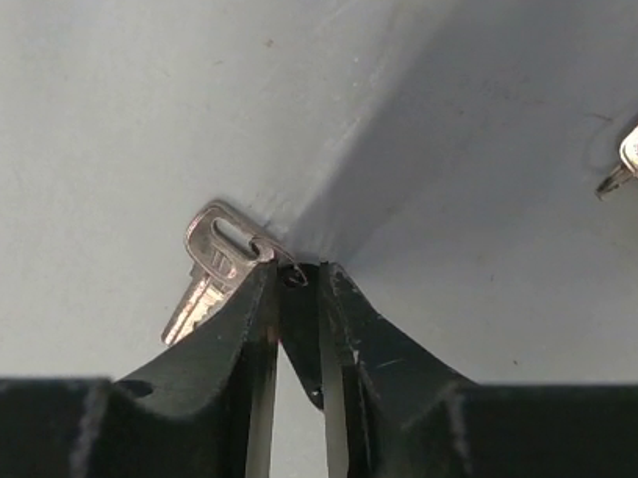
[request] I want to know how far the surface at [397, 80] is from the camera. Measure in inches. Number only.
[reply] 5.0
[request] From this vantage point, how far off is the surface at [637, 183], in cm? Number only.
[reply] 12.3
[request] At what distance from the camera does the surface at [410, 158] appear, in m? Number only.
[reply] 0.135
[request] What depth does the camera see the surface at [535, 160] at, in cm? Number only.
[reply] 12.7
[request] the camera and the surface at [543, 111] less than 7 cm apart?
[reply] Nope.
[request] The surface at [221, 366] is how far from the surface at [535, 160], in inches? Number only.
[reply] 3.1
